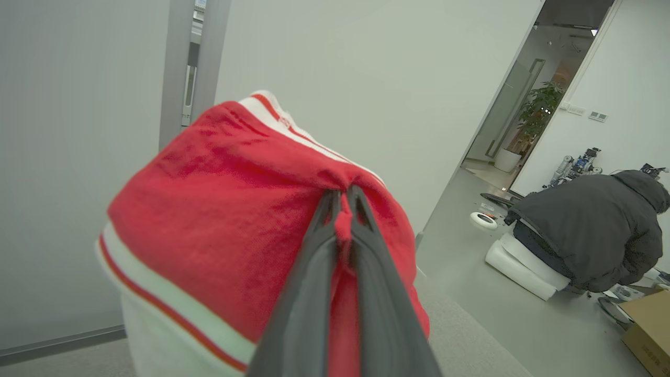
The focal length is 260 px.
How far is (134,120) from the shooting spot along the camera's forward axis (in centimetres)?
43.1

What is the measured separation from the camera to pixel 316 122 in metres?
0.617

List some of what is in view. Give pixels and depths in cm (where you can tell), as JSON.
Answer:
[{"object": "dark jacket", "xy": [592, 231], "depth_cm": 121.0}, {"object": "cardboard box", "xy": [649, 324]}]

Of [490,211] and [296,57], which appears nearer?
[296,57]

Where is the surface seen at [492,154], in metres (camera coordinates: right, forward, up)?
(2.749, 4.381, 0.440)

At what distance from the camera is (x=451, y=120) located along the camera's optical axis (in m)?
0.884

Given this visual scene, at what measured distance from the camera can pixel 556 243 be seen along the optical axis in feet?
4.497

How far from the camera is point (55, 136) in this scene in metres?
0.384

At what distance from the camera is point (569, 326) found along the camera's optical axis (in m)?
1.316

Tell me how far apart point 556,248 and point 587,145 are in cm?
218.0

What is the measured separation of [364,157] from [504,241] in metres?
1.479

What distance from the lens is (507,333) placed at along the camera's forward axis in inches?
43.71

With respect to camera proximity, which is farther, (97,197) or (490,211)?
(490,211)

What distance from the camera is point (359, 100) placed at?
65.0cm

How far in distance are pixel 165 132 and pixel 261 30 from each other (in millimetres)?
260

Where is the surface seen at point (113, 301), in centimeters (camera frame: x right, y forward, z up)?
(-50.2, 55.8, -27.9)

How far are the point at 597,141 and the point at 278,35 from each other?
3.637 metres

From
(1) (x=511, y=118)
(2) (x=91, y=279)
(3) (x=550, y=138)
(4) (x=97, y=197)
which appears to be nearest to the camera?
(4) (x=97, y=197)
